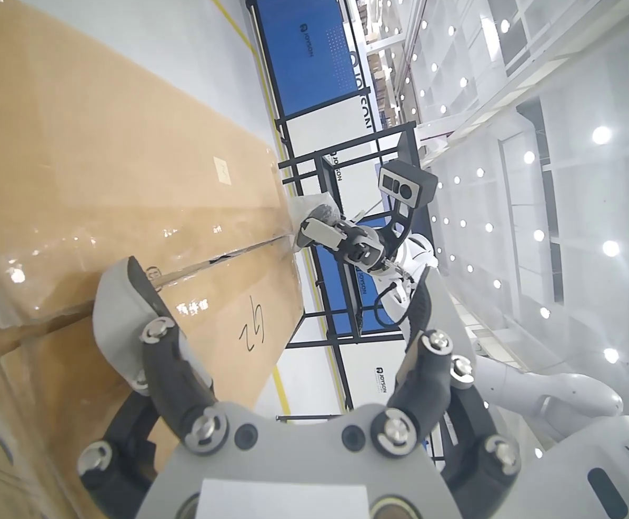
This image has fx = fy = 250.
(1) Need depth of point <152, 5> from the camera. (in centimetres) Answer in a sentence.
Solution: The distance from the camera to point <152, 5> is 119.9 cm.
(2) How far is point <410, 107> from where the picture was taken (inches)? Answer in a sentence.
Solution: The camera is separated from point <410, 107> by 207.7 in.
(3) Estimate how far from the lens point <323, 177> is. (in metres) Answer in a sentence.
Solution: Seen from the camera, point <323, 177> lies at a depth of 0.968 m.
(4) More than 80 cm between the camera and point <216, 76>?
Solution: yep
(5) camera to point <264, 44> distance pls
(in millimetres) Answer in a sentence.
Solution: Point <264, 44> sits 2710 mm from the camera.
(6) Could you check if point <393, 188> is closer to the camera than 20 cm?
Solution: nope
